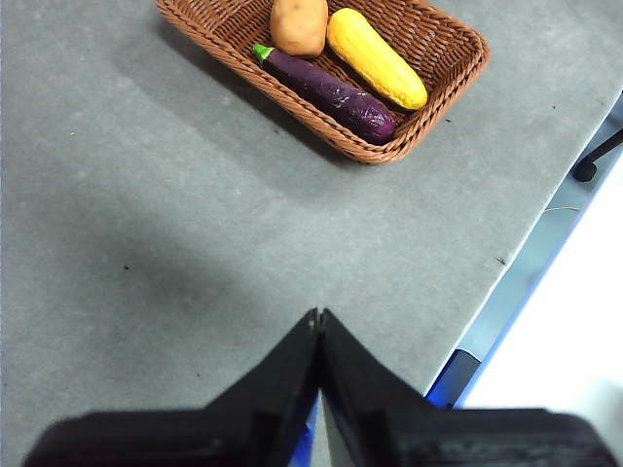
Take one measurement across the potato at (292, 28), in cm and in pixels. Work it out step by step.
Real size ≈ 5.3 cm
Edge pixels: (271, 28), (325, 28)
Size in the image = 325 - 271 = 54 px
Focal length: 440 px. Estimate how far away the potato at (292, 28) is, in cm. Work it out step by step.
Depth = focal length · real size / size in the image = 440 · 5.3 / 54 = 43.2 cm
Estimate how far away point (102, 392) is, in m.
0.331
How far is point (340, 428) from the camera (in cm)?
9.2
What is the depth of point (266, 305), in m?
0.371
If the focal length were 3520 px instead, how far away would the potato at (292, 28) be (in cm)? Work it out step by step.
Depth = focal length · real size / size in the image = 3520 · 5.3 / 54 = 345.5 cm
